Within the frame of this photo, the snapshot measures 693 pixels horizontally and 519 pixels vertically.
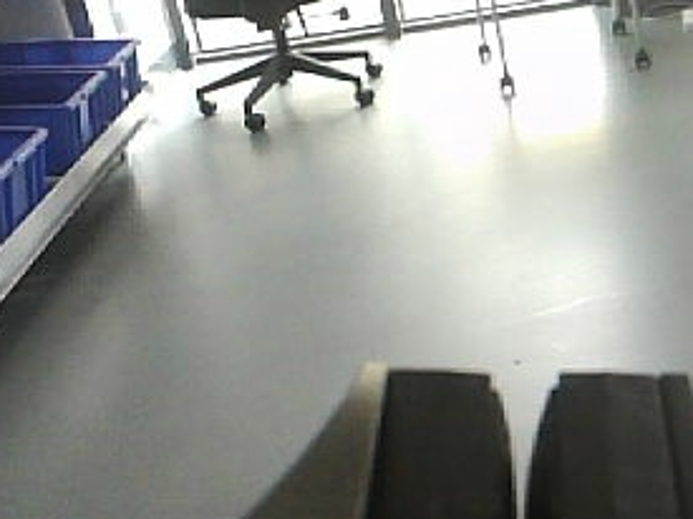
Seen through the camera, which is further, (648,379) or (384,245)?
(384,245)

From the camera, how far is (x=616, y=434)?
104 millimetres

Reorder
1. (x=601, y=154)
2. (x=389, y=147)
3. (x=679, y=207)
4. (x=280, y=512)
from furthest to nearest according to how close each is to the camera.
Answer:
(x=389, y=147) > (x=601, y=154) > (x=679, y=207) > (x=280, y=512)

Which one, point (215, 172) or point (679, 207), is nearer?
point (679, 207)

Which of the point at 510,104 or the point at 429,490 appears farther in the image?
the point at 510,104

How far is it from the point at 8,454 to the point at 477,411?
2.255 m

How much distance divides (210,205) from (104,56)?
0.614 meters

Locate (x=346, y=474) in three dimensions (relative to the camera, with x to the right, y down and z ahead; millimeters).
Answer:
(0, 17, 102)

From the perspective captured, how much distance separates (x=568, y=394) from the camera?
11.2 centimetres

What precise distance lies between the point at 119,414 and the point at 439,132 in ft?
5.057

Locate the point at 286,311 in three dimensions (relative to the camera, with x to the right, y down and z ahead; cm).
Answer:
(-12.0, 10.5, 258.4)

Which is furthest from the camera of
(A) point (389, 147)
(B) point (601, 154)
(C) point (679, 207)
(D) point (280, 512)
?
(A) point (389, 147)

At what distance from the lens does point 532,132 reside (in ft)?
11.090

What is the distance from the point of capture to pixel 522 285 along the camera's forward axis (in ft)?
8.084

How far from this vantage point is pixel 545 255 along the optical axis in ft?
8.452

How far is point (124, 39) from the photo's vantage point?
3.673 m

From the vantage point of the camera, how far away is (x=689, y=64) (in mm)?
3692

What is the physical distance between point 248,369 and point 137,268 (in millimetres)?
722

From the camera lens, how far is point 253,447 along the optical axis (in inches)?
82.48

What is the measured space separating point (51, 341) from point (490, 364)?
997 millimetres

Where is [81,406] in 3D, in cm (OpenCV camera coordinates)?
(-47.8, 26.7, 237.8)

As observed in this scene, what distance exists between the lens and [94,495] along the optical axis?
2.067m

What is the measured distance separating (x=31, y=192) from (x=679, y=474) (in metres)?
2.777
